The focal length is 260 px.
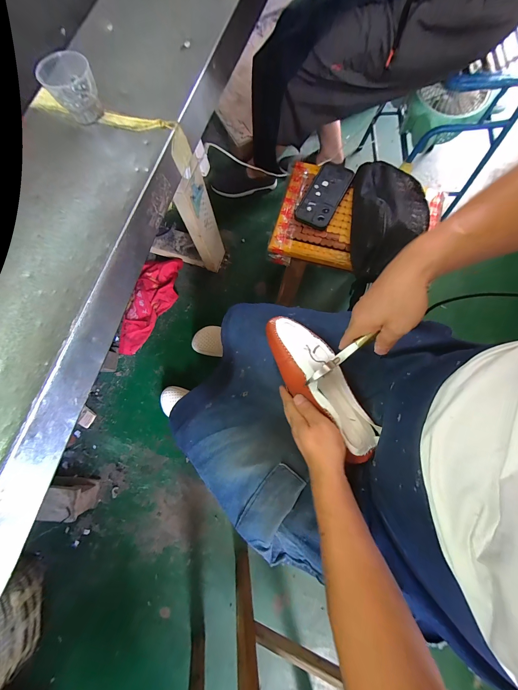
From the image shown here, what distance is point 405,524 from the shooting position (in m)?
0.298

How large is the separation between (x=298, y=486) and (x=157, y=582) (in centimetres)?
83.4

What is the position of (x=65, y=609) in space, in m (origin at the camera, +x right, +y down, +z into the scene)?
(-0.637, 0.872, 0.860)

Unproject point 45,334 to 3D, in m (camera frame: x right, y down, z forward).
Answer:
(-0.255, -0.012, 0.312)

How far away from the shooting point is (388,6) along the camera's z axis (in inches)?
21.53

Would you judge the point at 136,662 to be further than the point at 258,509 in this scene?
Yes

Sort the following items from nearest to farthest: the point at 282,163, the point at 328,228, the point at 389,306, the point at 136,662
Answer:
the point at 389,306, the point at 328,228, the point at 136,662, the point at 282,163

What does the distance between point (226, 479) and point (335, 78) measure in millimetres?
960

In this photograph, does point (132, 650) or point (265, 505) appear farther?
point (132, 650)

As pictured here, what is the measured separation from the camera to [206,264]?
101.1 centimetres

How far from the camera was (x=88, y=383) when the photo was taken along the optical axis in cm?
32.9

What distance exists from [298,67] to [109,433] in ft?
4.145

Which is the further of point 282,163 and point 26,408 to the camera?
point 282,163

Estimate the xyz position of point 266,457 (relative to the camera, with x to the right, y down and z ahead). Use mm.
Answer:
(12, 179, 415)

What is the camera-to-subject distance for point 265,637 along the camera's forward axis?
630 millimetres

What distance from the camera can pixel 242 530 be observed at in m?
0.411

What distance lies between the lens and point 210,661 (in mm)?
810

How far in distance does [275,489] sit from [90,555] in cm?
91.9

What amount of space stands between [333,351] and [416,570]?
28.9cm

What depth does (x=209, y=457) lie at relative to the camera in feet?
1.453

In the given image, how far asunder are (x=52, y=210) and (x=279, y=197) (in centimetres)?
102.6

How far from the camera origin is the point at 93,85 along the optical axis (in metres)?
0.348

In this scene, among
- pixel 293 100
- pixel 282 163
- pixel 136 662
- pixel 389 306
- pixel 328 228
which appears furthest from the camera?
pixel 282 163
